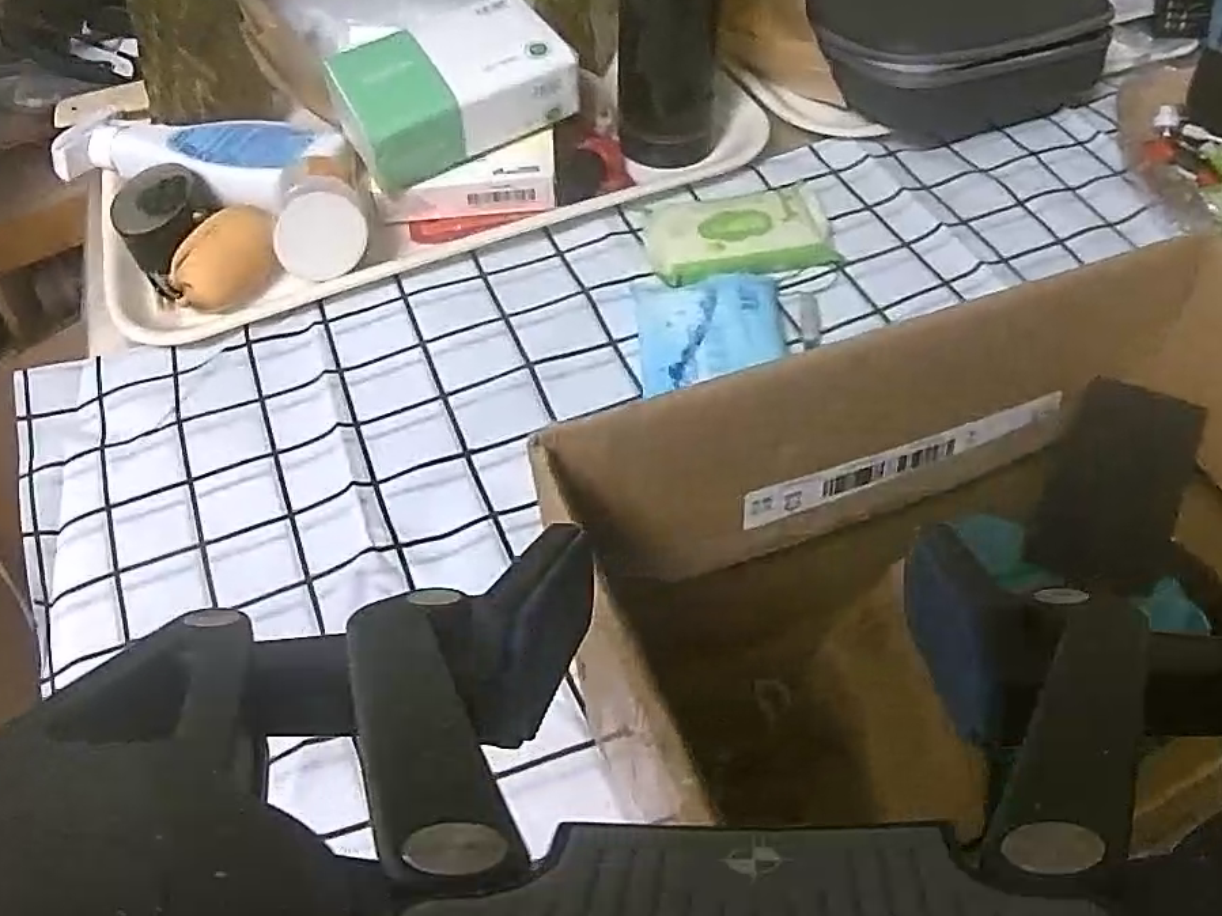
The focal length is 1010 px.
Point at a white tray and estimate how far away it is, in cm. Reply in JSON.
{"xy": [136, 324], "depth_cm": 49.5}
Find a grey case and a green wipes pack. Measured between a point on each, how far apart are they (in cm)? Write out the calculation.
Grey case: pixel (958, 45), depth ≈ 62.5 cm
Green wipes pack: pixel (741, 235), depth ≈ 56.9 cm
Gap across the image ≈ 19.1 cm
Depth gap = 62.5 - 56.9 = 5.6 cm
Distance = sqrt(gap across the image^2 + depth gap^2) = sqrt(19.1^2 + 5.6^2) = 19.9 cm
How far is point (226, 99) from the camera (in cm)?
60.8
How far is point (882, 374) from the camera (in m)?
0.312
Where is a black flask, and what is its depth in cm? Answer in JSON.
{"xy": [673, 11], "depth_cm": 57.5}
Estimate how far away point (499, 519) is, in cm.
44.3
